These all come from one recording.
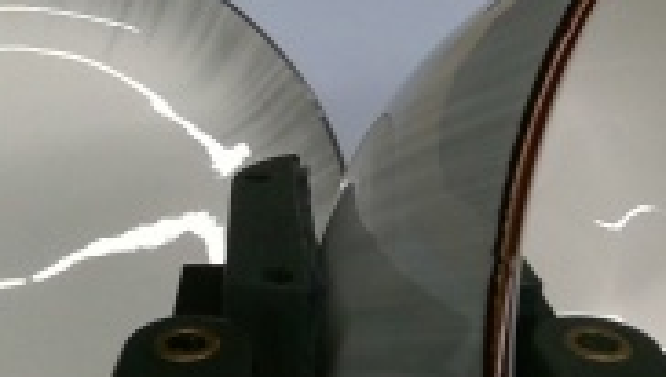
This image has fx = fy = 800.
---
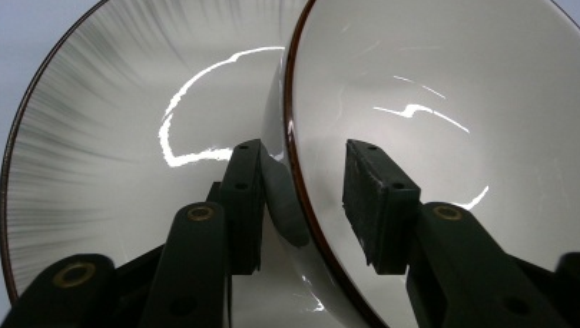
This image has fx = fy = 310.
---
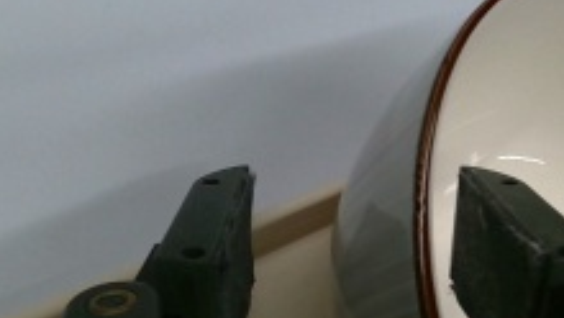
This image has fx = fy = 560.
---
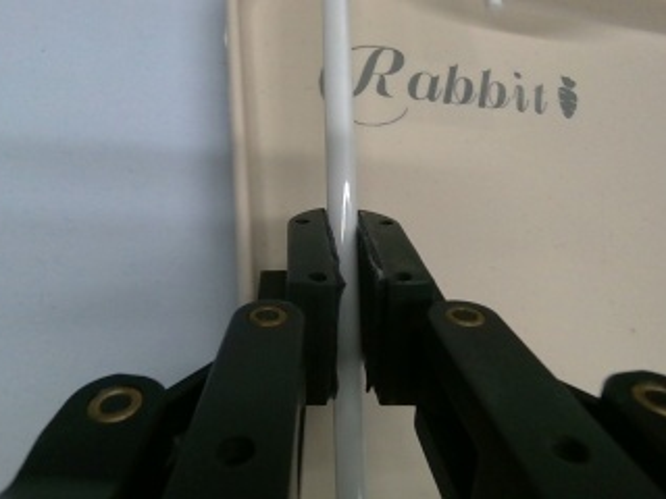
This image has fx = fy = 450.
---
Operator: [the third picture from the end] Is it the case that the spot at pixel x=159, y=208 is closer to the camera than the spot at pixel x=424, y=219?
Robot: no
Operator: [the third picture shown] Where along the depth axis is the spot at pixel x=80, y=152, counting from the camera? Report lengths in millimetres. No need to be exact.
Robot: Maybe 119 mm.
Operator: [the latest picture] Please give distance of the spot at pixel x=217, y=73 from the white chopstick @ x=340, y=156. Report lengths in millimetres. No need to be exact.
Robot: I get 49 mm.
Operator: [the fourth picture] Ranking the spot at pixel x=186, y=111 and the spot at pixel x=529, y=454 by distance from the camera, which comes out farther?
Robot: The spot at pixel x=186, y=111, I'd say.
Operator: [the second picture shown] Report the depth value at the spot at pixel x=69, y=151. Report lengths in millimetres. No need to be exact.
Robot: The depth is 95 mm.
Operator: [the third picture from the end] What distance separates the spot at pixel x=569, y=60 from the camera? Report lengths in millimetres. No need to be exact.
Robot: I'd say 102 mm.
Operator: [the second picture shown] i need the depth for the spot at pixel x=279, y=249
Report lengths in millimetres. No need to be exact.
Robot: 118 mm or so.
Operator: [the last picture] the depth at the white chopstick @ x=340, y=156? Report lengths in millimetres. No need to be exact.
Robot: 110 mm.
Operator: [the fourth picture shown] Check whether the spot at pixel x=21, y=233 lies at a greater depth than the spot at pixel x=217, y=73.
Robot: no
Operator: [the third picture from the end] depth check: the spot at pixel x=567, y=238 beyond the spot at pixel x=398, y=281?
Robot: no
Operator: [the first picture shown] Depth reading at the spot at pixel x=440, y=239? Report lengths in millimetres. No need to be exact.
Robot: I'd say 82 mm.
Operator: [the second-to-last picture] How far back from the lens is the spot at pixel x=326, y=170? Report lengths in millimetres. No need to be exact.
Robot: Roughly 139 mm.
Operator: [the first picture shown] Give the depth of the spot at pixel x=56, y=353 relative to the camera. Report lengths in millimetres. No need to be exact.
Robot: The spot at pixel x=56, y=353 sits about 208 mm away.
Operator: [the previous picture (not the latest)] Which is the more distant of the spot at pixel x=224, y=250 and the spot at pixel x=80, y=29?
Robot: the spot at pixel x=80, y=29
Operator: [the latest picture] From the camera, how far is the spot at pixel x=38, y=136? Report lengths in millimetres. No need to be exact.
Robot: The camera is 105 mm from the spot at pixel x=38, y=136.
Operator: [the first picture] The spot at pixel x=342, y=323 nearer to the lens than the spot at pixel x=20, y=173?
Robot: yes
